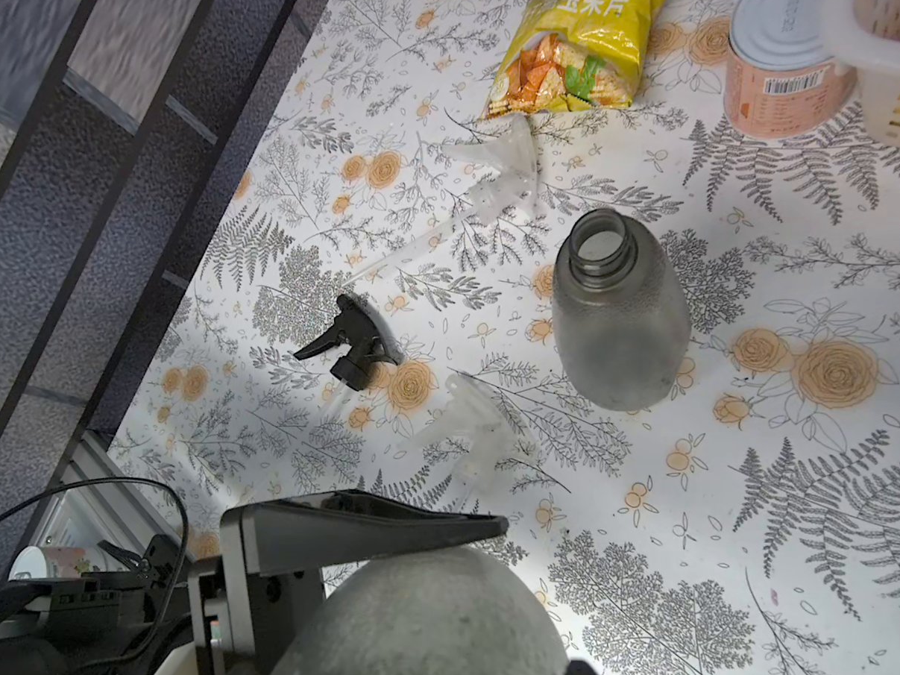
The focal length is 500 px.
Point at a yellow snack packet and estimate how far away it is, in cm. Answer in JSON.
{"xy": [574, 55], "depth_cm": 38.2}
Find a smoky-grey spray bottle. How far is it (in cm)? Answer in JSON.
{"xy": [619, 300], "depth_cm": 23.8}
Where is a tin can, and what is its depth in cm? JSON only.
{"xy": [788, 86], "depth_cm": 30.4}
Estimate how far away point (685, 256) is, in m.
0.356
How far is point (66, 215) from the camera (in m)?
0.542
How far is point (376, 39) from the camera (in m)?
0.558
